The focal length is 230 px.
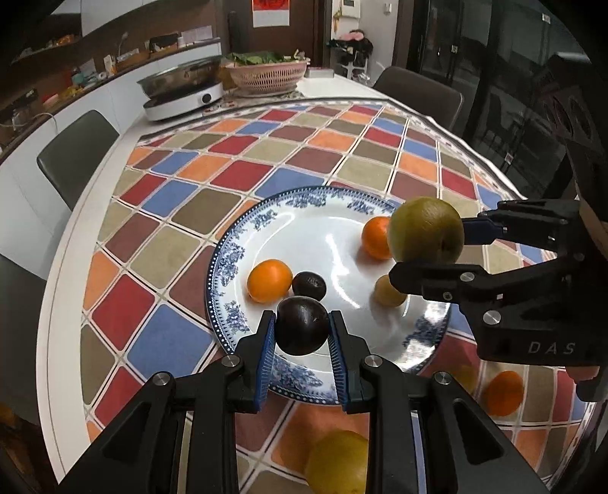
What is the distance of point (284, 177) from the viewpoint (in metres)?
0.289

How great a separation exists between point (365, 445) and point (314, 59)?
2477 millimetres

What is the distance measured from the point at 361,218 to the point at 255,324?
5.89 inches

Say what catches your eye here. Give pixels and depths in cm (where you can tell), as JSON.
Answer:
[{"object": "small yellow fruit", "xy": [388, 292]}, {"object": "pan", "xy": [184, 78], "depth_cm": 39.7}, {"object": "small dark plum", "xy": [310, 285], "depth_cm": 16.8}, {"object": "blue-and-white plate", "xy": [232, 262], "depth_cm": 19.9}]

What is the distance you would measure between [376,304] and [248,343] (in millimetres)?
126

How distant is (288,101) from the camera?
0.500 metres

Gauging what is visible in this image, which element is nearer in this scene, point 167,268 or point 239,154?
point 167,268

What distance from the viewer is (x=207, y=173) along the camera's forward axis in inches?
11.87

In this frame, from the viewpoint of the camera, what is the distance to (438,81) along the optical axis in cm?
106.6

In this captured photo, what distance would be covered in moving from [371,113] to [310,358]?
0.541m

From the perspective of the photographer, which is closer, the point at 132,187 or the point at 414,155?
the point at 132,187

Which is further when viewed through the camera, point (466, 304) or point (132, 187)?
point (132, 187)

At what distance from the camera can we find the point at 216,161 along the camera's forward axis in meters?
0.319

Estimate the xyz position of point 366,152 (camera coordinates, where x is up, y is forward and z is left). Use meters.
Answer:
(0.169, 0.335, -0.103)

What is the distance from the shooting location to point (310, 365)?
0.497ft

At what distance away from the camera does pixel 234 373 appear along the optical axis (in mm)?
70

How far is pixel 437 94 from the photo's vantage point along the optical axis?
19.25 inches

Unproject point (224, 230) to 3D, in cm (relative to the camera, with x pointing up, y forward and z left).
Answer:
(3.0, 23.6, 8.1)
